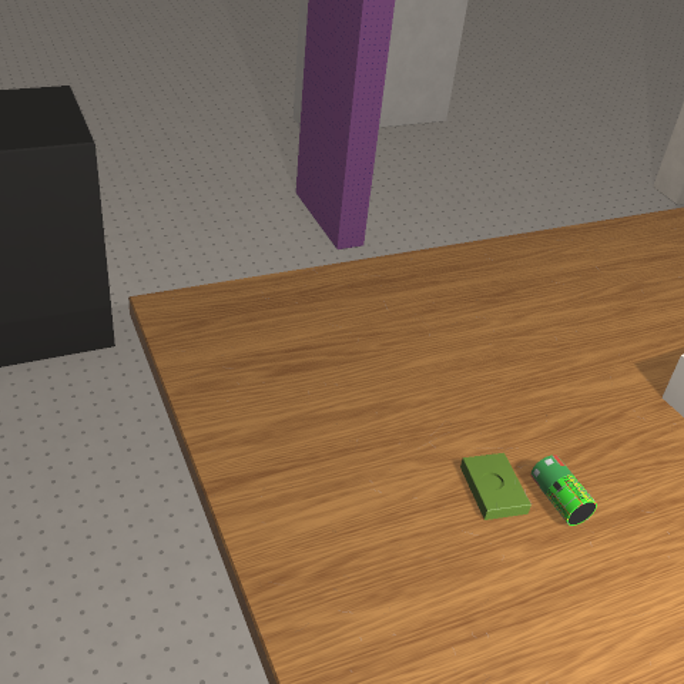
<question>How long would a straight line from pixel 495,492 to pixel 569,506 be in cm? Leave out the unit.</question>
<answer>6.8</answer>
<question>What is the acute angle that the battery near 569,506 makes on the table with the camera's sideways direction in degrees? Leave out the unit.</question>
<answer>66</answer>
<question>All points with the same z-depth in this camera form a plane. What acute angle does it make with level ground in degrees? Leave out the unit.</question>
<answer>51</answer>
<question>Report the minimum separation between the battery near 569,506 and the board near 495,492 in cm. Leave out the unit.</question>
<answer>1.5</answer>
